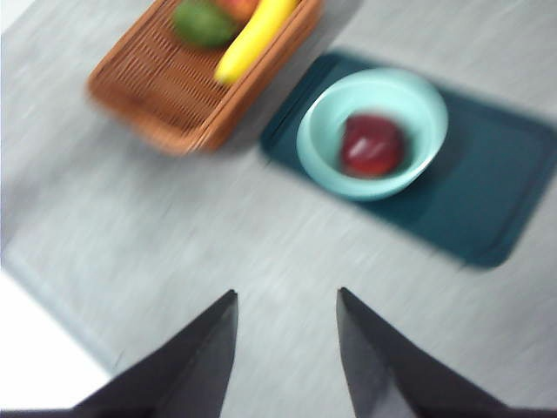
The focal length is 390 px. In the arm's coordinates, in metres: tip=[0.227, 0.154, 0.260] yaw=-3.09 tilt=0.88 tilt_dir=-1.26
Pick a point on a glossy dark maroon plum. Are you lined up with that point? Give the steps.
Glossy dark maroon plum: pixel (372, 151)
Spot straight below the gripper: (366, 369)
Error right in the picture ≈ 0.025 m
Error up in the picture ≈ 0.171 m
Picture right, in the arm's axes = (cos(yaw), sin(yaw)) = (cos(-3.09), sin(-3.09)) = (-0.999, -0.052)
Picture up, in the arm's axes = (-sin(yaw), cos(yaw)) = (0.052, -0.999)
Move = error right × picture right + error up × picture up = 0.025 × (-0.999, -0.052) + 0.171 × (0.052, -0.999) = (-0.016, -0.172) m
New position = tip + move = (0.227, 0.154) + (-0.016, -0.172) = (0.211, -0.018) m
Distance to move = √((-0.016)² + (-0.172)²) = 0.173 m
Lined up (within 0.02 m)? 0.173 ≥ 0.02, so no
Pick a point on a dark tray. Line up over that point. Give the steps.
Dark tray: pixel (471, 204)
Spot straight below the gripper: (366, 369)
Error right in the picture ≈ 0.104 m
Error up in the picture ≈ 0.136 m
Picture right, in the arm's axes = (cos(yaw), sin(yaw)) = (cos(-3.09), sin(-3.09)) = (-0.999, -0.052)
Picture up, in the arm's axes = (-sin(yaw), cos(yaw)) = (0.052, -0.999)
Move = error right × picture right + error up × picture up = 0.104 × (-0.999, -0.052) + 0.136 × (0.052, -0.999) = (-0.097, -0.141) m
New position = tip + move = (0.227, 0.154) + (-0.097, -0.141) = (0.130, 0.013) m
Distance to move = √((-0.097)² + (-0.141)²) = 0.171 m
Already lined up (within 0.02 m)? 0.171 ≥ 0.02, so no
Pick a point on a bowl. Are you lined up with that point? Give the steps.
Bowl: pixel (397, 95)
Spot straight below the gripper: (366, 369)
Error right in the picture ≈ 0.053 m
Error up in the picture ≈ 0.233 m
Picture right, in the arm's axes = (cos(yaw), sin(yaw)) = (cos(-3.09), sin(-3.09)) = (-0.999, -0.052)
Picture up, in the arm's axes = (-sin(yaw), cos(yaw)) = (0.052, -0.999)
Move = error right × picture right + error up × picture up = 0.053 × (-0.999, -0.052) + 0.233 × (0.052, -0.999) = (-0.041, -0.236) m
New position = tip + move = (0.227, 0.154) + (-0.041, -0.236) = (0.186, -0.082) m
Distance to move = √((-0.041)² + (-0.236)²) = 0.240 m
Lined up (within 0.02 m)? 0.240 ≥ 0.02, so no
